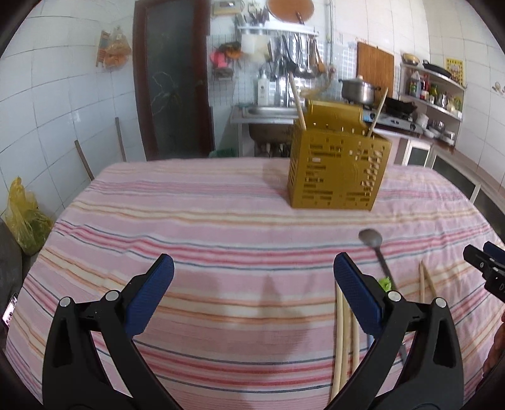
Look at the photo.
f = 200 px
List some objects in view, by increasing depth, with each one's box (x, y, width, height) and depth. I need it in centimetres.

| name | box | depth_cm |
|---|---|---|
| wooden chopstick | [352, 313, 8, 61] | 14.2 |
| green plastic object | [378, 278, 13, 14] | 16.8 |
| metal spoon | [359, 229, 48, 137] | 23.8 |
| gas stove | [363, 109, 60, 25] | 97.1 |
| metal cooking pot | [339, 76, 42, 30] | 97.4 |
| black frying pan | [385, 97, 32, 18] | 101.9 |
| metal sink | [243, 106, 55, 14] | 112.1 |
| wooden cutting board | [357, 42, 38, 63] | 113.6 |
| white soap bottle | [257, 70, 13, 36] | 122.0 |

